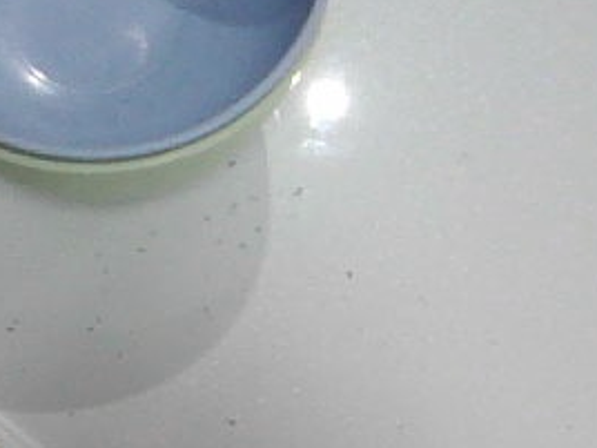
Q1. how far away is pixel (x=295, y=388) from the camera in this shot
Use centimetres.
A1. 33.0 centimetres.

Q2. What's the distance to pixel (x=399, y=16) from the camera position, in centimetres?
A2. 39.5 centimetres.

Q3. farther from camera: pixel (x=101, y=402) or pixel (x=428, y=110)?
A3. Pixel (x=428, y=110).

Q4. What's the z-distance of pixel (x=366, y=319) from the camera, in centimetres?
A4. 34.3 centimetres.

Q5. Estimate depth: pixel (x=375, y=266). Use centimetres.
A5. 35.1 centimetres.

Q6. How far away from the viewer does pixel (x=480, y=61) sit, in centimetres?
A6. 39.0 centimetres.

